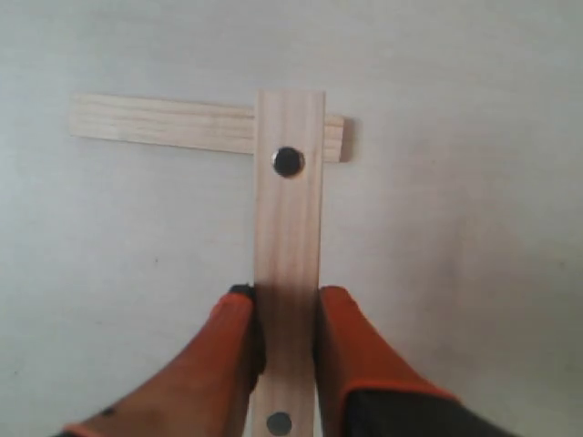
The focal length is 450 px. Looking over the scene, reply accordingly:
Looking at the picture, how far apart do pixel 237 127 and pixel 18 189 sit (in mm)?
98

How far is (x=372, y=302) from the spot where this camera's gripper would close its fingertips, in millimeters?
68

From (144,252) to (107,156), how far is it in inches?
1.69

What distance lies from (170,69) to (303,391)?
5.70 inches

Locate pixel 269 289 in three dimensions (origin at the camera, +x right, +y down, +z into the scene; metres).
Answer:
(-0.005, 0.021, 0.105)

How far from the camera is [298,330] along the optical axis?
0.09m

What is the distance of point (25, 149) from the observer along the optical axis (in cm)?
19.0

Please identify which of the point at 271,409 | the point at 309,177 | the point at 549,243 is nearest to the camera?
the point at 271,409

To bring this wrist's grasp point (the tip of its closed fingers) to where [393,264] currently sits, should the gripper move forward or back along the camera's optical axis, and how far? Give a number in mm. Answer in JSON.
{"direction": "forward", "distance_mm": 58}

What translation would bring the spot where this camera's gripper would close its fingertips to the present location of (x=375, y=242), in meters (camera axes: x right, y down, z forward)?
(0.034, -0.015, 0.058)

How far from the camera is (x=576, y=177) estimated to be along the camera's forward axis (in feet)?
0.56

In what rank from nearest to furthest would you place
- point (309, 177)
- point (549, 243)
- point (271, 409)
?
1. point (271, 409)
2. point (309, 177)
3. point (549, 243)

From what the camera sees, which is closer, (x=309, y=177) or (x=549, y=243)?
(x=309, y=177)

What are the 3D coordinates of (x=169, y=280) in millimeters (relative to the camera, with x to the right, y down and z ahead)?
(-50, 33, 186)

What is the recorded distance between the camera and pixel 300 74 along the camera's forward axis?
0.18 m

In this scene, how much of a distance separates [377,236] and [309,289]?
0.260 ft

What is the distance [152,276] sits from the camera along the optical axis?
7.34 inches

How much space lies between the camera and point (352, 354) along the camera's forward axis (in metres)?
0.08

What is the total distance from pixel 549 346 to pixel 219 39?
0.18m

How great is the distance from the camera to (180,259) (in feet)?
0.61

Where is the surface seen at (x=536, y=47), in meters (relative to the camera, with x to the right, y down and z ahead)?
(0.092, -0.057, 0.170)

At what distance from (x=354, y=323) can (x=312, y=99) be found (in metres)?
0.05

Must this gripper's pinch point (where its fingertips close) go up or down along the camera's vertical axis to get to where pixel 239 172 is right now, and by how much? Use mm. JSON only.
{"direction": "up", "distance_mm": 43}

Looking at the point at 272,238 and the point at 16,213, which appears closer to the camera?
the point at 272,238

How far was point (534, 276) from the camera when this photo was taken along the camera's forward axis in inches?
6.81

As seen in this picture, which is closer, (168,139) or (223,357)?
(223,357)

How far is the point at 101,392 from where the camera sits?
0.19m
